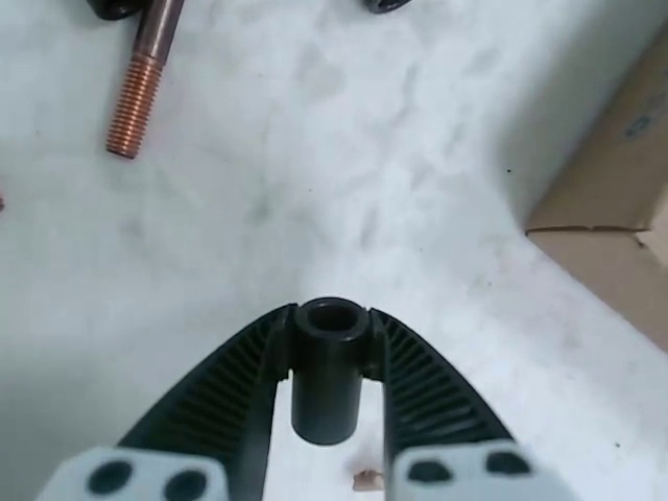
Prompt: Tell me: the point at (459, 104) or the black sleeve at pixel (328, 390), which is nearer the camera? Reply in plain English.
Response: Between the black sleeve at pixel (328, 390) and the point at (459, 104), the nearer to the camera turns out to be the black sleeve at pixel (328, 390).

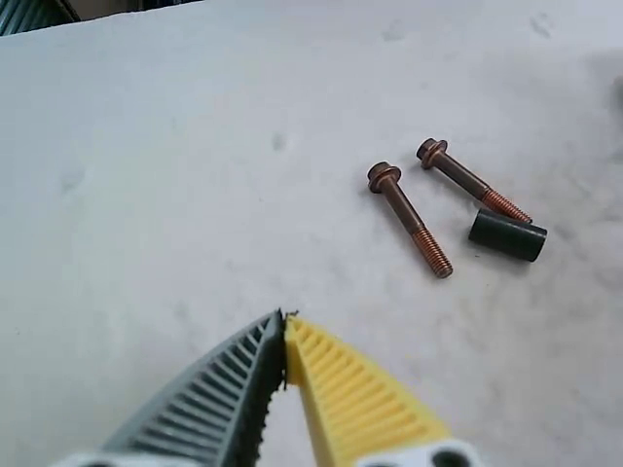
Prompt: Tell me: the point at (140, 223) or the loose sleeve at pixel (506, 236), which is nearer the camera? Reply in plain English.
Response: Between the loose sleeve at pixel (506, 236) and the point at (140, 223), the nearer to the camera turns out to be the loose sleeve at pixel (506, 236).

